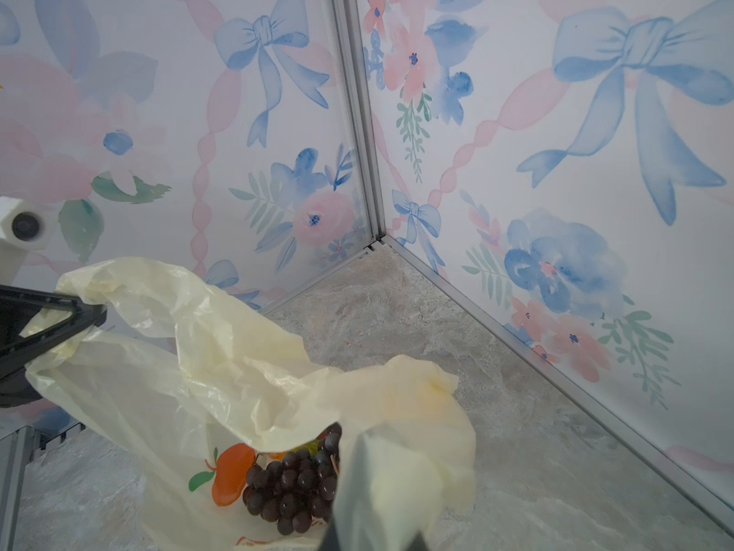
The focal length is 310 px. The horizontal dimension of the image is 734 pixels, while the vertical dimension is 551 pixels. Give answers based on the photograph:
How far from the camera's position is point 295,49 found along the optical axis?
1.552 ft

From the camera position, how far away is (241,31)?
16.73 inches

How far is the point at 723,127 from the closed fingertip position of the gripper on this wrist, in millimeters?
331

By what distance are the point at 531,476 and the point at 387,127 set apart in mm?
533

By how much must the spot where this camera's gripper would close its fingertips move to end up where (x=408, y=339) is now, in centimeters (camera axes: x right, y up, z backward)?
(6.9, -5.2, -43.0)

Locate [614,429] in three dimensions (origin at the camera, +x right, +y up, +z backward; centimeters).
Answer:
(32.1, -18.5, -38.7)

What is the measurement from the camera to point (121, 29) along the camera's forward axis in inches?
14.14

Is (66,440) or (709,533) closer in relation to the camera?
(709,533)

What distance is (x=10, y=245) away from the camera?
0.238 metres

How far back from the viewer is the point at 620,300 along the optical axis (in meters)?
0.344

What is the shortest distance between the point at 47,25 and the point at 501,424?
67.3cm

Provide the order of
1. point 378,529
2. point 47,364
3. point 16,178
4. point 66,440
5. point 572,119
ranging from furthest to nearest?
point 66,440
point 16,178
point 572,119
point 47,364
point 378,529

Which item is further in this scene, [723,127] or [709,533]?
[709,533]

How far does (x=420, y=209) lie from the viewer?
0.584 meters

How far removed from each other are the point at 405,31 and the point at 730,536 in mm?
657

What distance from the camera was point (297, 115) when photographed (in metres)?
0.524

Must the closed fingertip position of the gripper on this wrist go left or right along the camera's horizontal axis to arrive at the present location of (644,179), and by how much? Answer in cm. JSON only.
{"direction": "right", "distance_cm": 25.3}

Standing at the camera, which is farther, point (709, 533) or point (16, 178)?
point (16, 178)

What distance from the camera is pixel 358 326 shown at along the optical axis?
1.834 feet

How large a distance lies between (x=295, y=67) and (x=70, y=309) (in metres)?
0.430

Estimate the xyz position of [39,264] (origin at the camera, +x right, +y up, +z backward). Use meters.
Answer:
(-0.435, 0.014, -0.425)

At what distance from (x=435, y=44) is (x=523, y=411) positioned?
468 millimetres

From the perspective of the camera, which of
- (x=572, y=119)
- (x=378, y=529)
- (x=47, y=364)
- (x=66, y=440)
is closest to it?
(x=378, y=529)

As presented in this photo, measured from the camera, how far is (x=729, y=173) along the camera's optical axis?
0.230 m

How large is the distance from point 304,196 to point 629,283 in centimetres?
52.0

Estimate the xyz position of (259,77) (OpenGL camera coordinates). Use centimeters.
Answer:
(-15.9, 27.4, -46.5)

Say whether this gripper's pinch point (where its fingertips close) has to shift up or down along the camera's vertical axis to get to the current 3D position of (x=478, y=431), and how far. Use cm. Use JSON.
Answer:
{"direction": "down", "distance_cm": 14.7}
